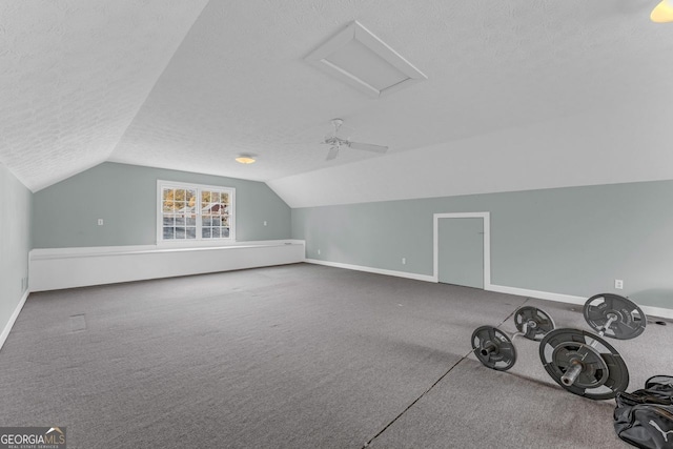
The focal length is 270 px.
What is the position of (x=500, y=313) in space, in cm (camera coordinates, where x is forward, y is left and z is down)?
(389, -232, 127)

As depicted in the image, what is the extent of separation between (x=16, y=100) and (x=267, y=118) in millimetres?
2192

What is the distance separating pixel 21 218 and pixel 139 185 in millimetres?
2639

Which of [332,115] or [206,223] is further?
[206,223]

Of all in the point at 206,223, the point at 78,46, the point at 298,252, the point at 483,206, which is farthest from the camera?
the point at 298,252

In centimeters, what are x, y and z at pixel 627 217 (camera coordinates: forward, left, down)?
(400, -425, -11)

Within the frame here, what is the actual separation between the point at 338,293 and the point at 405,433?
340 cm

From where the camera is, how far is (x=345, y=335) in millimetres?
3090

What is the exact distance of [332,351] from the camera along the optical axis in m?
2.70

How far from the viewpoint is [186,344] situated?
286 centimetres

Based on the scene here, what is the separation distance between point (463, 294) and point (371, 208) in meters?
3.24

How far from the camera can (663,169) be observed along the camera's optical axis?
12.0 feet

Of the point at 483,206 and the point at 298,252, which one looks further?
the point at 298,252

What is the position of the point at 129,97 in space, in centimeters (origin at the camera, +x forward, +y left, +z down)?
(262, 198, -122)

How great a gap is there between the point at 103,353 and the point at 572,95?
17.7 ft

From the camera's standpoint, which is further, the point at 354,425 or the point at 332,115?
the point at 332,115

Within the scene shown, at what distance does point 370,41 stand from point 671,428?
2.86 m

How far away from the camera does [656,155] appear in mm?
3537

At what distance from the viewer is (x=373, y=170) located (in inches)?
239

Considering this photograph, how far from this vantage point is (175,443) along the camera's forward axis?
1.55 m

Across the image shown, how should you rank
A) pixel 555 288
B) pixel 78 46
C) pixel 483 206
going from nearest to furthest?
pixel 78 46, pixel 555 288, pixel 483 206

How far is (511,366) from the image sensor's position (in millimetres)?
2260

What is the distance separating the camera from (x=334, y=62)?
7.44 feet
